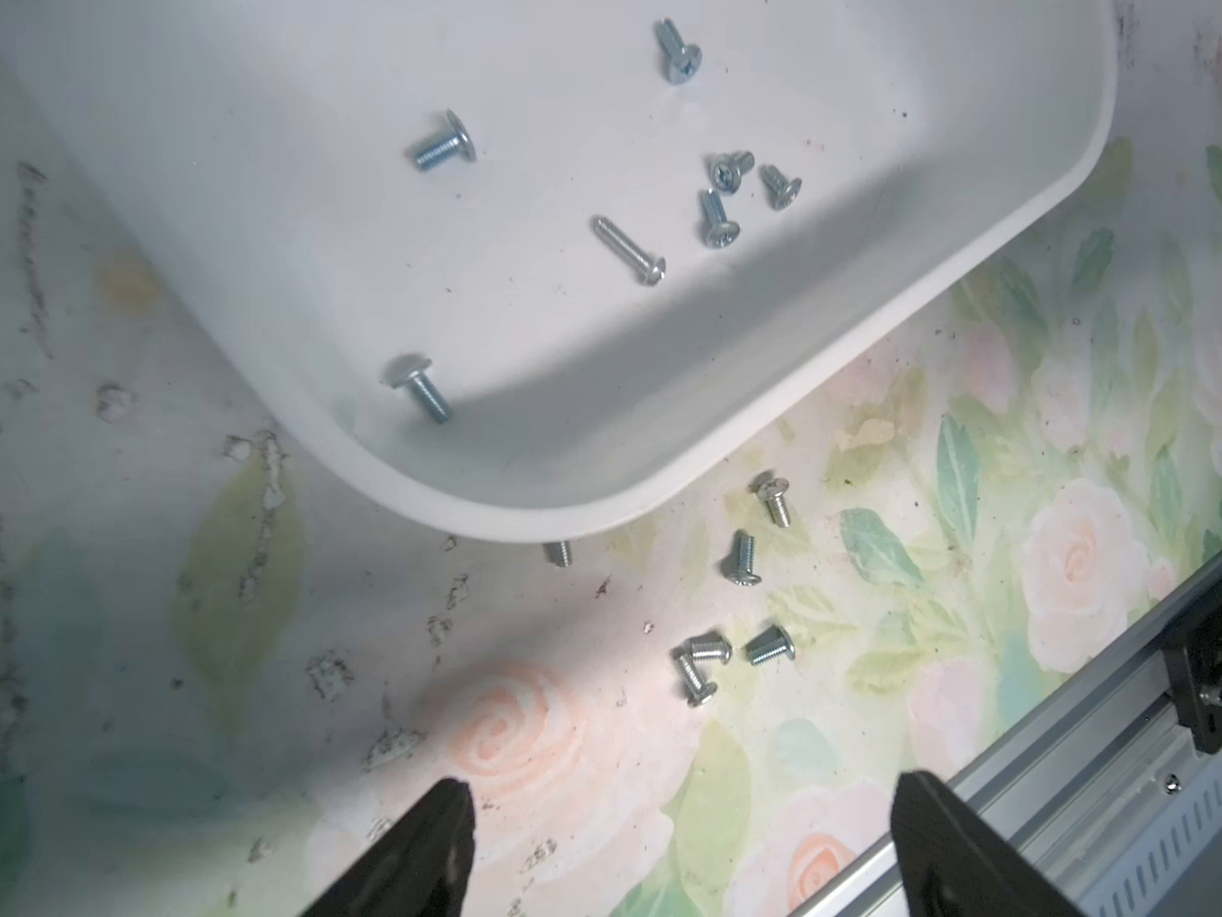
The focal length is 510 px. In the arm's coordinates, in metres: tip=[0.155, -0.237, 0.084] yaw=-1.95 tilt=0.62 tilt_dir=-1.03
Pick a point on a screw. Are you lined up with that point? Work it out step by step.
Screw: pixel (652, 265)
Going straight down, the gripper lands at: (593, 659)
Offset right in the picture ≈ 0.017 m
Offset up in the picture ≈ 0.117 m
Picture right, in the arm's axes = (cos(yaw), sin(yaw)) = (cos(-1.95), sin(-1.95)) = (-0.370, -0.929)
Picture up, in the arm's axes = (-sin(yaw), cos(yaw)) = (0.929, -0.370)
Move = offset right · picture right + offset up · picture up = 0.017 · (-0.370, -0.929) + 0.117 · (0.929, -0.370) = (0.102, -0.059) m
Goal = tip + move = (0.155, -0.237) + (0.102, -0.059) = (0.257, -0.296) m
Distance to move = √(0.102² + (-0.059)²) = 0.118 m
Lined up (within 0.02 m)? 0.118 ≥ 0.02, so no
